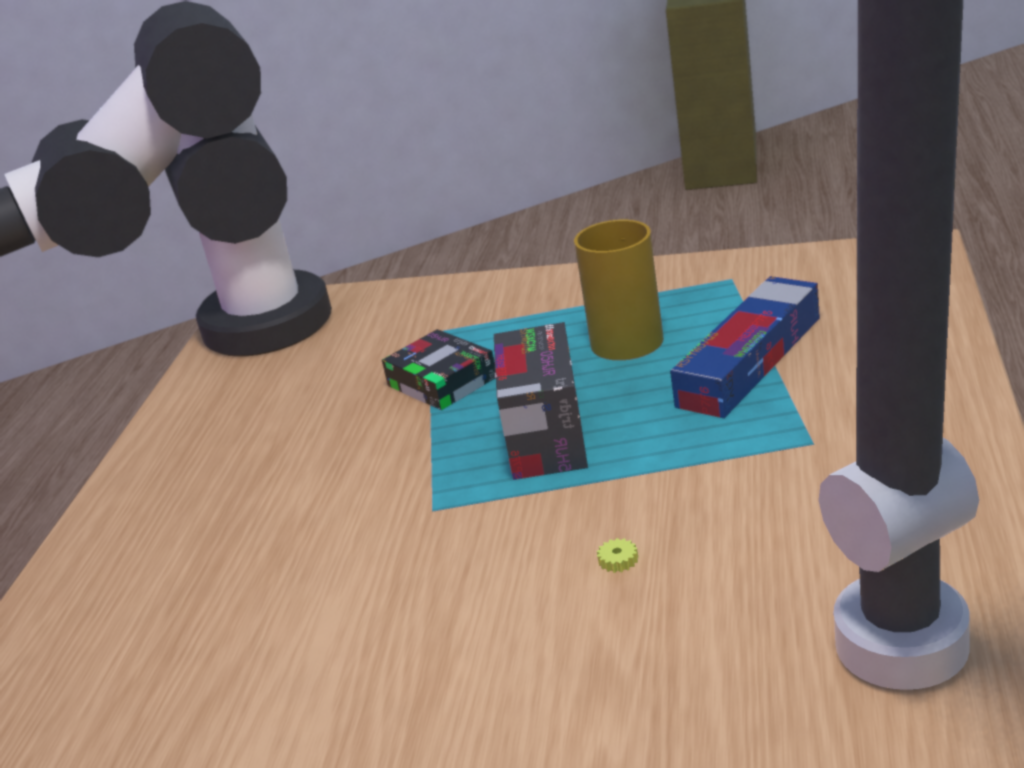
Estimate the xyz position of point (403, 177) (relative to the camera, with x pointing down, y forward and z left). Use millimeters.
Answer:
(-567, 3662, 298)

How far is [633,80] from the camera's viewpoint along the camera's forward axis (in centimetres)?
383.3

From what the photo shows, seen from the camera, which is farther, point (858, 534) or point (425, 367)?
point (425, 367)

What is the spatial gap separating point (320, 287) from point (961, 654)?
820 millimetres

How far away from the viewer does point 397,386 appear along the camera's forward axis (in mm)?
1276

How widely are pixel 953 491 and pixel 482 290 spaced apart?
2.418ft

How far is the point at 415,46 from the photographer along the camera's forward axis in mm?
3527

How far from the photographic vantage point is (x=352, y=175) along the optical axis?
3600mm

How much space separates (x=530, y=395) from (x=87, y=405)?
2.40 m

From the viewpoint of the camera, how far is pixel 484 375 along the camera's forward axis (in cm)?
125.8

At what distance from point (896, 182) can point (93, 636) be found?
69.1 cm

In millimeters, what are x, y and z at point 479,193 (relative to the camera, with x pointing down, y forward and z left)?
(-540, 3777, 92)

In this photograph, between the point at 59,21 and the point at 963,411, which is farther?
the point at 59,21

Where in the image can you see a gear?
(617,555)

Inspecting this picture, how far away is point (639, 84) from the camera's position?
3847 mm

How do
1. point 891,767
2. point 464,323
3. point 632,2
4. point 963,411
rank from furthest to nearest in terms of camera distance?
point 632,2 → point 464,323 → point 963,411 → point 891,767

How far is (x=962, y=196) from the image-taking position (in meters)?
3.44

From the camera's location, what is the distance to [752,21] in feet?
12.85
